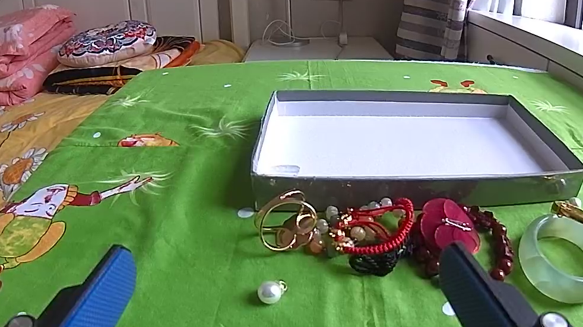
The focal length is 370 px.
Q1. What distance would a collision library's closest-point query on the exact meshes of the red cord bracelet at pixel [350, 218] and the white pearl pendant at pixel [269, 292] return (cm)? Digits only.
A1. 4.3

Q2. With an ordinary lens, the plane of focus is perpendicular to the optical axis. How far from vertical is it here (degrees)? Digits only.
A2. 32

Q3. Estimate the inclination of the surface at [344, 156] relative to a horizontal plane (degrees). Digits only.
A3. 2

